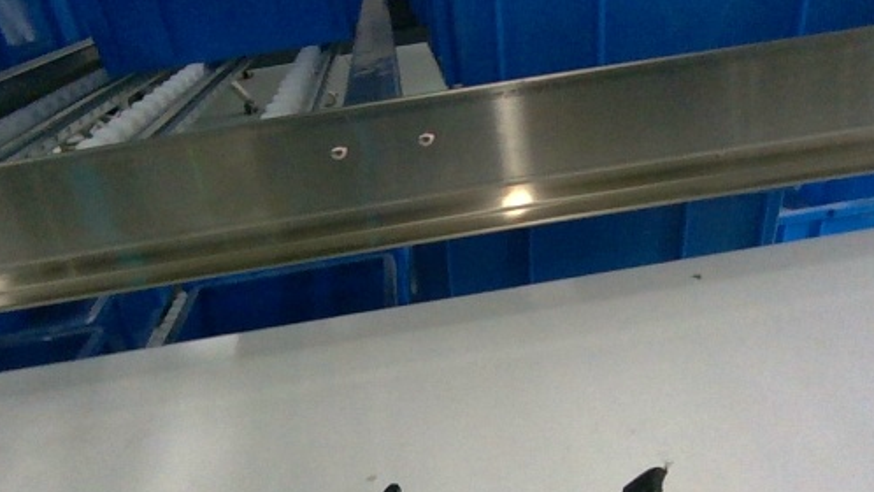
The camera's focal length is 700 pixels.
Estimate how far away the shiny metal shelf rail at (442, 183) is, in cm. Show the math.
Actual size ≈ 9.4 cm
Edges: (429, 97), (451, 236)
Size in pixels = √((451 - 429)² + (236 - 97)²) = 141 px
Depth = focal length × actual size / size in pixels = 700 × 9.4 / 141 = 46.7 cm
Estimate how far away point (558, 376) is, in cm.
48.0
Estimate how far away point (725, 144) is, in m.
0.464
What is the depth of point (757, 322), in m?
0.501
